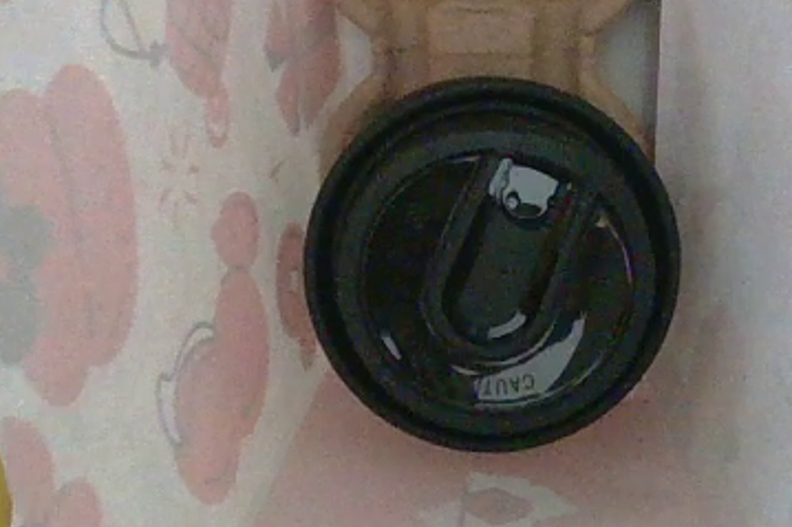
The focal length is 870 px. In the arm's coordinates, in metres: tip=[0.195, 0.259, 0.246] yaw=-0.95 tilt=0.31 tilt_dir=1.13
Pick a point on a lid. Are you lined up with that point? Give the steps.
Lid: at (488, 270)
Where the gripper would land: (488, 234)
Gap right in the picture ≈ 0.000 m
Gap up in the picture ≈ -0.007 m
Picture right, in the arm's axes = (cos(yaw), sin(yaw)) = (cos(-0.95), sin(-0.95)) = (0.582, -0.813)
Picture up, in the arm's axes = (-sin(yaw), cos(yaw)) = (0.813, 0.582)
Move = gap right · picture right + gap up · picture up = 0.000 · (0.582, -0.813) + (-0.007) · (0.813, 0.582) = (-0.006, -0.004) m
Target = tip + move = (0.195, 0.259) + (-0.006, -0.004) = (0.189, 0.255) m
Length of the move = √((-0.006)² + (-0.004)²) = 0.007 m
Lined up (within 0.02 m)? 0.007 < 0.02, so yes
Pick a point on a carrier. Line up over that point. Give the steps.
Carrier: at (484, 16)
Where the gripper would land: (488, 234)
Gap right in the picture ≈ -0.009 m
Gap up in the picture ≈ 0.046 m
Picture right, in the arm's axes = (cos(yaw), sin(yaw)) = (cos(-0.95), sin(-0.95)) = (0.582, -0.813)
Picture up, in the arm's axes = (-sin(yaw), cos(yaw)) = (0.813, 0.582)
Move = gap right · picture right + gap up · picture up = -0.009 · (0.582, -0.813) + 0.046 · (0.813, 0.582) = (0.032, 0.034) m
Target = tip + move = (0.195, 0.259) + (0.032, 0.034) = (0.227, 0.293) m
Length of the move = √(0.032² + 0.034²) = 0.047 m
Lined up before the move (within 0.02 m)? 0.047 ≥ 0.02, so no
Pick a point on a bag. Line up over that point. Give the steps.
Bag: at (82, 190)
Where the gripper would land: (488, 234)
Gap right in the picture ≈ -0.064 m
Gap up in the picture ≈ 0.020 m
Picture right, in the arm's axes = (cos(yaw), sin(yaw)) = (cos(-0.95), sin(-0.95)) = (0.582, -0.813)
Picture up, in the arm's axes = (-sin(yaw), cos(yaw)) = (0.813, 0.582)
Move = gap right · picture right + gap up · picture up = -0.064 · (0.582, -0.813) + 0.020 · (0.813, 0.582) = (-0.021, 0.064) m
Target = tip + move = (0.195, 0.259) + (-0.021, 0.064) = (0.174, 0.323) m
Length of the move = √((-0.021)² + 0.064²) = 0.067 m
Lined up before the move (within 0.02 m)? 0.067 ≥ 0.02, so no
